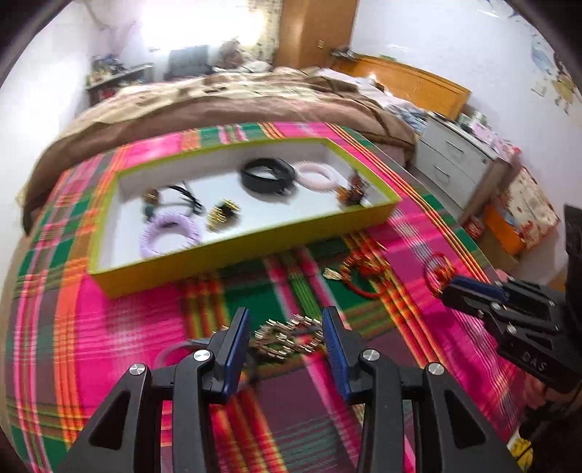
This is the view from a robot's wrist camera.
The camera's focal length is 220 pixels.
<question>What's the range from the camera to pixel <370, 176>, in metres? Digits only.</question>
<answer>0.233</answer>
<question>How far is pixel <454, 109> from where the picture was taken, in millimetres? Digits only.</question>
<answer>830</answer>
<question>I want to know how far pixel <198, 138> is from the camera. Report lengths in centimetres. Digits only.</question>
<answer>31.2</answer>
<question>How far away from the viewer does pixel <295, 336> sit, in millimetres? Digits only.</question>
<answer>138</answer>
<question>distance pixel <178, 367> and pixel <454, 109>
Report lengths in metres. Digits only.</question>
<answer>1.558</answer>
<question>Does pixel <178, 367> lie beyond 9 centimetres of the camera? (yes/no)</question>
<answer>No.</answer>
